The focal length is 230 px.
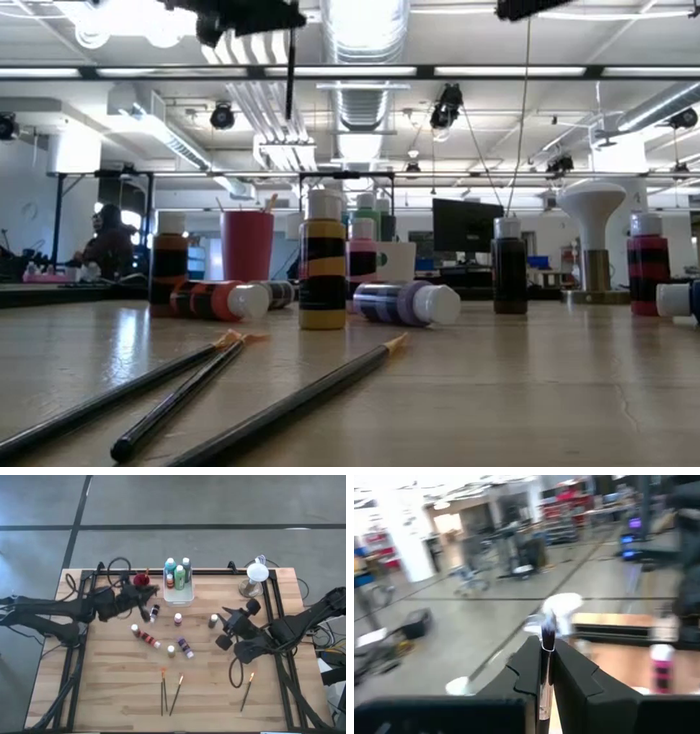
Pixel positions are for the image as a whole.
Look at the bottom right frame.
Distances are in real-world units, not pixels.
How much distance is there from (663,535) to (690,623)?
26.11 inches

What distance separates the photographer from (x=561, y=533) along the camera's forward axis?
5.864m

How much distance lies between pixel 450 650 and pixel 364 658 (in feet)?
3.435

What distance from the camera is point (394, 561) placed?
17.941 feet

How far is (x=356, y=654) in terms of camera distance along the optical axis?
8.622 feet

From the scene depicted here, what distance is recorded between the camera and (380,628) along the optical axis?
124.11 inches

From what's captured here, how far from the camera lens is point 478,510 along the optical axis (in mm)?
5295

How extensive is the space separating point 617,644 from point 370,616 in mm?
3166

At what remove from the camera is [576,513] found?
573.9 cm

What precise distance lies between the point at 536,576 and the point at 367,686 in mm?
2971

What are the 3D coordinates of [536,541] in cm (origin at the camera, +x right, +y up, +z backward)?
(18.2, 119.0, -443.1)

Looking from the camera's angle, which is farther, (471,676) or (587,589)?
(587,589)

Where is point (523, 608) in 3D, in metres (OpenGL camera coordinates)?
(-0.054, -0.053, -3.108)

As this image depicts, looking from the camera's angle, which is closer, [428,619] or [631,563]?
[428,619]

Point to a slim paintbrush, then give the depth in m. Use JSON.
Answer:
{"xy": [546, 637], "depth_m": 0.102}

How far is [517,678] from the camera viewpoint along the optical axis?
0.067 meters

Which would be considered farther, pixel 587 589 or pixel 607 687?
pixel 587 589

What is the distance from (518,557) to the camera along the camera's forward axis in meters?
4.457
